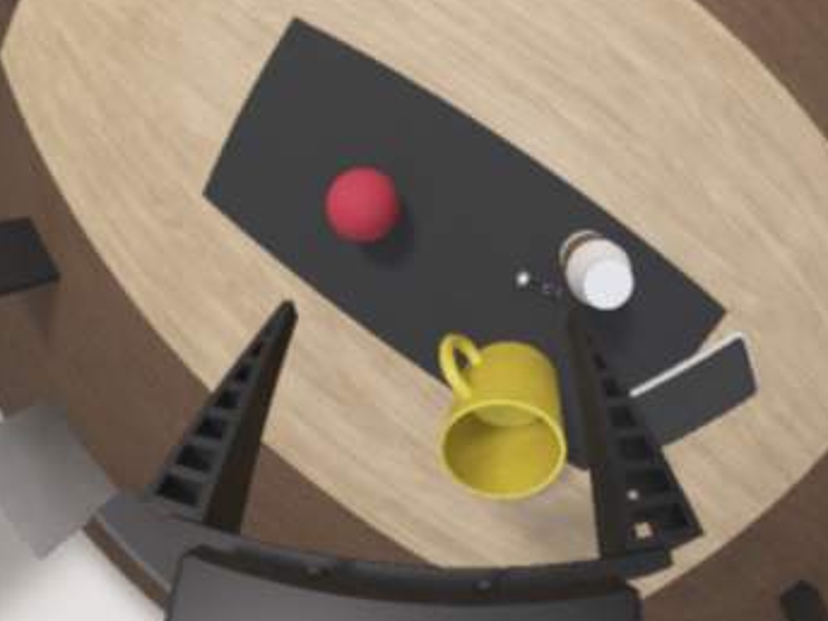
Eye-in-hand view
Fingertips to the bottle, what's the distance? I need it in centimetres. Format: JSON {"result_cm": 13.1}
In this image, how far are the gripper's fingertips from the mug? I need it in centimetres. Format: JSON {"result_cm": 24.8}
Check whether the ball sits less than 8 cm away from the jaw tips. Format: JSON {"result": false}
